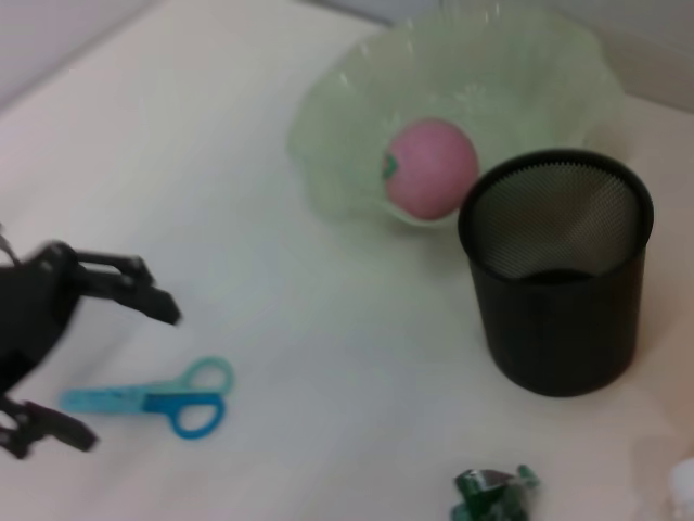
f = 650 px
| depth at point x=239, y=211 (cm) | 50.9 |
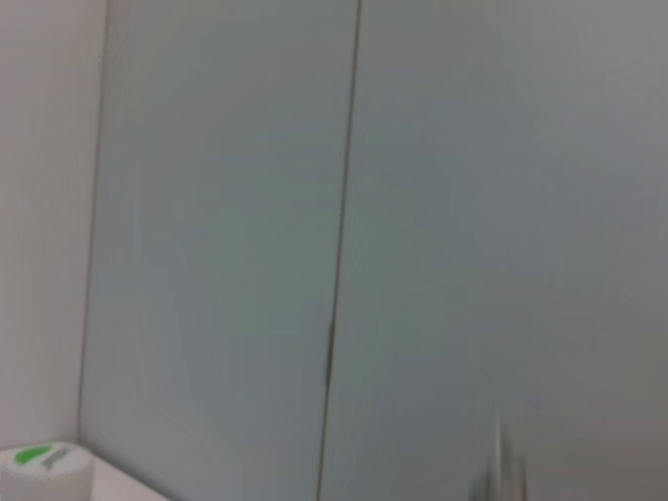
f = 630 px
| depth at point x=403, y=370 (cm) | 42.5 |
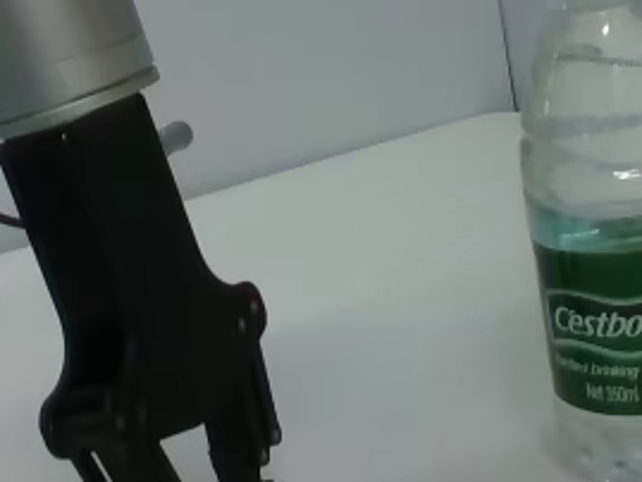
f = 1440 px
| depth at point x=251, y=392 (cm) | 43.7 |
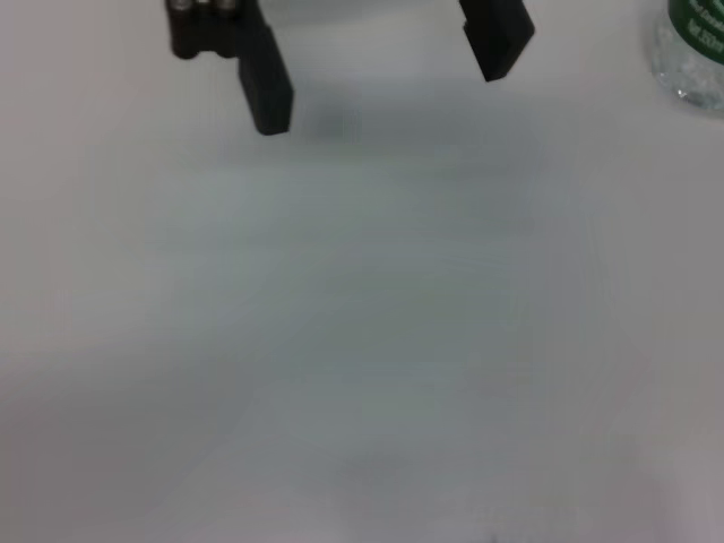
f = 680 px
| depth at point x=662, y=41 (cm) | 29.0 |
